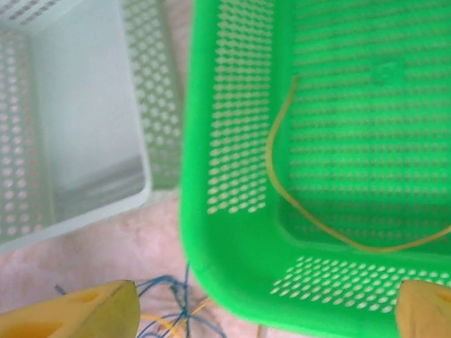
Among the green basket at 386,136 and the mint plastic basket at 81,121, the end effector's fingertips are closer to the green basket.
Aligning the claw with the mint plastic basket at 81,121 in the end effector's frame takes 9.4 inches to the left and 2.9 inches down.
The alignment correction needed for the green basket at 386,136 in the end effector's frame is 3.9 inches to the right and 1.3 inches down.
